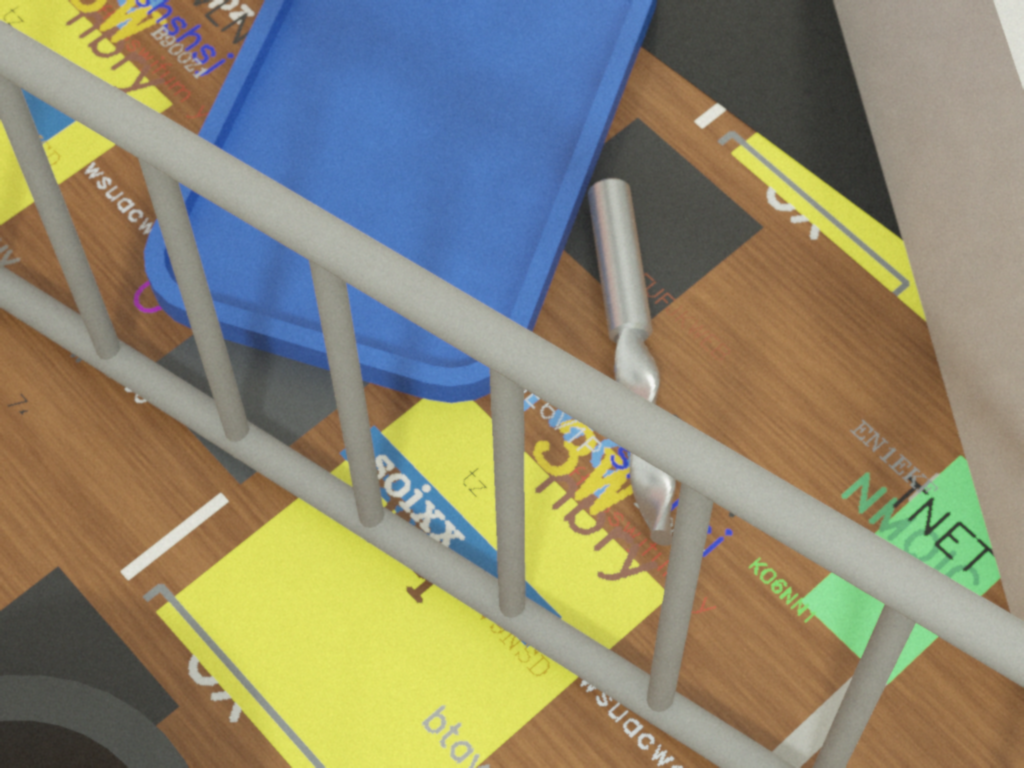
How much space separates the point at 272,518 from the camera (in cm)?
54.2

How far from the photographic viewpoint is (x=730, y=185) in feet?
1.94

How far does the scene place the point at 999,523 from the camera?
0.53 metres

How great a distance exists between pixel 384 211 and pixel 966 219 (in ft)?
0.56

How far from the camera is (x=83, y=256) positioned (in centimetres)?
50.8

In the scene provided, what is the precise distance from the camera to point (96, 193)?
59.1cm

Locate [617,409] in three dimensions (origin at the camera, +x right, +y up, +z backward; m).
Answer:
(0.020, -0.005, -0.379)

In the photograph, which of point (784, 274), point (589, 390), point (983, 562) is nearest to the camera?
point (589, 390)

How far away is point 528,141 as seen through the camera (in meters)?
0.59

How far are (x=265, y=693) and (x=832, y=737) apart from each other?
0.16 metres

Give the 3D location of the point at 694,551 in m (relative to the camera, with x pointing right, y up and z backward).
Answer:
(0.038, -0.035, -0.409)

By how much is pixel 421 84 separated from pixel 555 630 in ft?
0.61

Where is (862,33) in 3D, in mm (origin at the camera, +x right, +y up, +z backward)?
(106, 106, -593)

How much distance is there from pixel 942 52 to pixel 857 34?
8.5 cm

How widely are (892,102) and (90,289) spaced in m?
0.23

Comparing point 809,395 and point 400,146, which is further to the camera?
point 400,146

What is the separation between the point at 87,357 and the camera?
555mm

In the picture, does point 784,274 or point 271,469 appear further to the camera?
point 784,274

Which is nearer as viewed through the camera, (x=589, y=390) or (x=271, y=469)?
(x=589, y=390)

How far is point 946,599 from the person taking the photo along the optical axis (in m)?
0.36

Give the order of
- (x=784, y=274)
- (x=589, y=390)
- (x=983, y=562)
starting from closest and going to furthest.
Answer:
(x=589, y=390), (x=983, y=562), (x=784, y=274)

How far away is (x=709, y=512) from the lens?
395 millimetres

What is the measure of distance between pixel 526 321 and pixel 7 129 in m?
0.16
